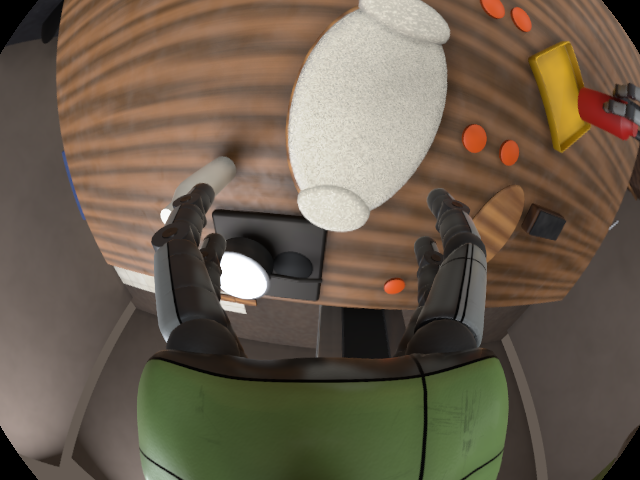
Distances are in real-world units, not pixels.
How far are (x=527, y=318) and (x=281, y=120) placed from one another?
296.8 cm

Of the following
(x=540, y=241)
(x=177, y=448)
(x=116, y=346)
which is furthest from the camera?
(x=116, y=346)

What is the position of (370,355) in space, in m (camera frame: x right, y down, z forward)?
(0.140, 0.320, 0.551)

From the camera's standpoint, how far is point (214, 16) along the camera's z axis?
0.17 metres

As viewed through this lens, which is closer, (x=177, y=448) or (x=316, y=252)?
(x=177, y=448)

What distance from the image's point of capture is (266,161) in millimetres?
301

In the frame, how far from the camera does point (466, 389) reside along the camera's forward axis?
0.03 metres

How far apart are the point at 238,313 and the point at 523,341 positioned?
309.5 cm

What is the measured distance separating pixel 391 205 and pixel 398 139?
124 mm

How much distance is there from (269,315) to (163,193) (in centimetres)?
160.2

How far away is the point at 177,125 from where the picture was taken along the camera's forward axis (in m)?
0.26

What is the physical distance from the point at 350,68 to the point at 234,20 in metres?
0.18

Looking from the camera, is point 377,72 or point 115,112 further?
point 115,112

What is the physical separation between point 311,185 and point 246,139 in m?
0.12

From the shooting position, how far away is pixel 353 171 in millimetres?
254

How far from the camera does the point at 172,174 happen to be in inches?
12.36

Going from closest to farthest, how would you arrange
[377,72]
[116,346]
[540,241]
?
[377,72], [540,241], [116,346]

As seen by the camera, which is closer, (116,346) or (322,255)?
(322,255)

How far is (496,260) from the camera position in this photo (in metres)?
0.38

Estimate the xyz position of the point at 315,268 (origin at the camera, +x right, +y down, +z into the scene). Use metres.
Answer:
(-0.008, 0.051, 0.399)

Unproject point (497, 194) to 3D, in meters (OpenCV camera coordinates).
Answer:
(0.305, -0.078, 0.293)

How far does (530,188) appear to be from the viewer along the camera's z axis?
0.28 metres

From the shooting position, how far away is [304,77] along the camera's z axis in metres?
0.20
